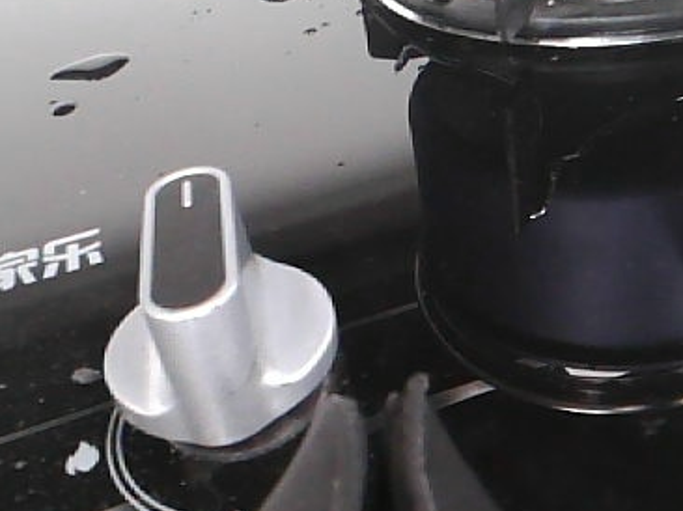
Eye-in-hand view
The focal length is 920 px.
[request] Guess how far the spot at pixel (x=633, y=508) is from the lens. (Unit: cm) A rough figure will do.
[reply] It's about 15cm away.
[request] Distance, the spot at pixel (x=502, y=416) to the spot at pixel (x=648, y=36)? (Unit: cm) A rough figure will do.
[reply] They're about 14cm apart.
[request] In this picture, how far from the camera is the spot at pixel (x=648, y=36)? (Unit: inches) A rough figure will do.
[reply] It's roughly 10in from the lens.
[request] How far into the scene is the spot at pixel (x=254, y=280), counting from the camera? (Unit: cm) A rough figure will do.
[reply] Approximately 16cm.
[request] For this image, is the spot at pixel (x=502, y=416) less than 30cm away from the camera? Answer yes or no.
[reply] Yes.
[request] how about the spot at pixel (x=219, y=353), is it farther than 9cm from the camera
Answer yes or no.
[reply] Yes.
